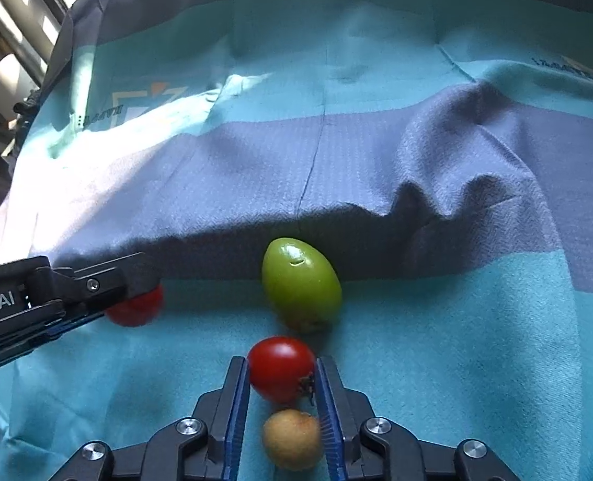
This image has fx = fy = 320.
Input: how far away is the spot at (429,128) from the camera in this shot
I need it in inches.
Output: 6.6in
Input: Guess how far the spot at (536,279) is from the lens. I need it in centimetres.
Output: 10.0cm
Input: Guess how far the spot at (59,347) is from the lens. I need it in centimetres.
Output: 16.3cm
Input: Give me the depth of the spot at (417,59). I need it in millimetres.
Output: 267mm
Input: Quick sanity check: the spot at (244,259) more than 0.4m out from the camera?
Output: No
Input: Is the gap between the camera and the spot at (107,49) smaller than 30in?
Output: Yes
